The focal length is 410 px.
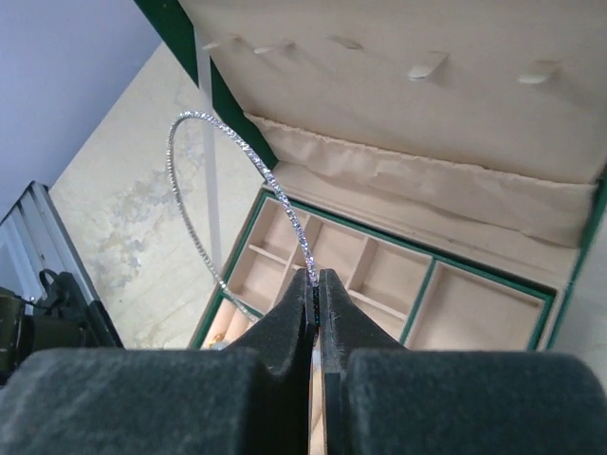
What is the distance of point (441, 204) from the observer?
0.24 meters

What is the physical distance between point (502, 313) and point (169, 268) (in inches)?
13.13

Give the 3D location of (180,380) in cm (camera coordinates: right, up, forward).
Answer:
(-1.0, -1.2, 3.3)

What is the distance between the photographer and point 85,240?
534mm

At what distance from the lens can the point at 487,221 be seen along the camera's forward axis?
0.24 meters

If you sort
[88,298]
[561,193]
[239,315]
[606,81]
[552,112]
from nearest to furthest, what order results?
[606,81], [552,112], [561,193], [239,315], [88,298]

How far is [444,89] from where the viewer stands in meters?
0.18

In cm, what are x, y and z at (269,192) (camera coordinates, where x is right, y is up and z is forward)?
(-2.6, 2.7, 32.9)

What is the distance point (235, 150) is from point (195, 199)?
69 millimetres

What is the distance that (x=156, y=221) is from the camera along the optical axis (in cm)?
47.7

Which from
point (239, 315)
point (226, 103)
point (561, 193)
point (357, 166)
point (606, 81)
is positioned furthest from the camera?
point (239, 315)

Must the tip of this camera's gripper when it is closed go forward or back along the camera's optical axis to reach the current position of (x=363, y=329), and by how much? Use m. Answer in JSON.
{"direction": "back", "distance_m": 0.062}

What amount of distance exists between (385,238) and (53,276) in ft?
1.36

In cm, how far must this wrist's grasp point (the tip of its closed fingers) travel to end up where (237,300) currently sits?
17.9

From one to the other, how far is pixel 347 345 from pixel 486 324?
192mm

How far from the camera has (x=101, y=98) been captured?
1.992ft

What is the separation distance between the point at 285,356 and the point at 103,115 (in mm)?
654

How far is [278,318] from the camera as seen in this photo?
95 mm

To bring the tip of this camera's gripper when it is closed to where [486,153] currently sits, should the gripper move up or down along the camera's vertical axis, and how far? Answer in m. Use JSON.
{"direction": "up", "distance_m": 0.053}

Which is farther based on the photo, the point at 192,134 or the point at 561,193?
the point at 192,134

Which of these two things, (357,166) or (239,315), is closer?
(357,166)

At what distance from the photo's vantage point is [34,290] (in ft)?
1.78

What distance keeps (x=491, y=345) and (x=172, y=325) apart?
12.08 inches

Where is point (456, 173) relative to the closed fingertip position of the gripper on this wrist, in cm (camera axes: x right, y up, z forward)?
(7.5, 4.6, 6.2)

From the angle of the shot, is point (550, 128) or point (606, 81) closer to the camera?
point (606, 81)

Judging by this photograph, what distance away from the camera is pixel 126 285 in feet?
1.54

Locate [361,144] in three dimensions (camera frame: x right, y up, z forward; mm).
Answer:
(34, 49, 241)
